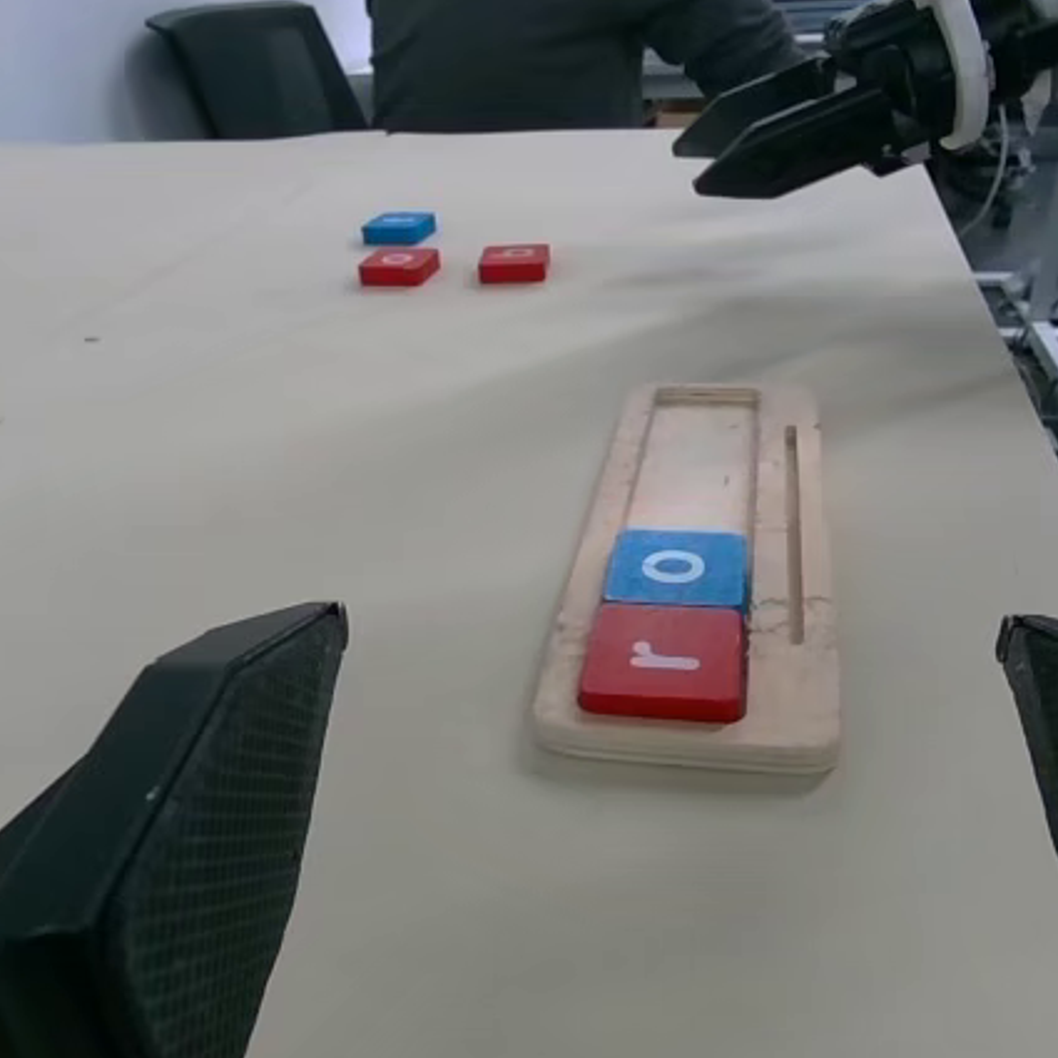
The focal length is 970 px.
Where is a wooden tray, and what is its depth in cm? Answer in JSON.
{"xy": [683, 461], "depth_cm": 26.5}
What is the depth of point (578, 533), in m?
0.245
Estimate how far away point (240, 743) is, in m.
0.073
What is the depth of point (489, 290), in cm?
40.7
